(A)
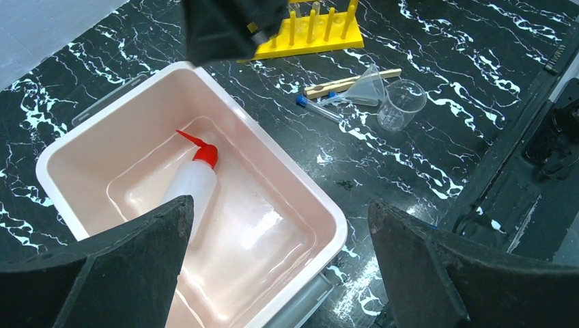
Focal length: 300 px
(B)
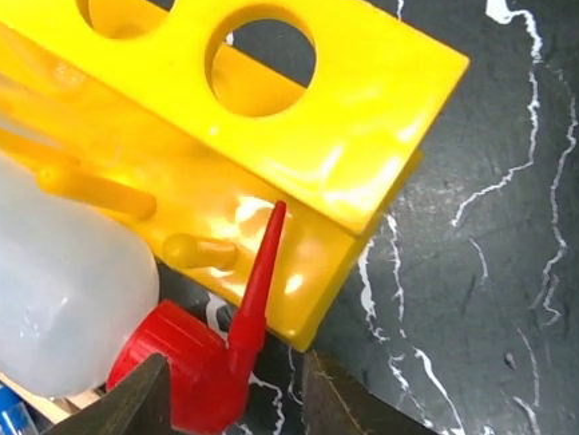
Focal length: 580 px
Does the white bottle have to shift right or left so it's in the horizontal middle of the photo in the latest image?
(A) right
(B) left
A
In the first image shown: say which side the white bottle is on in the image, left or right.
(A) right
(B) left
B
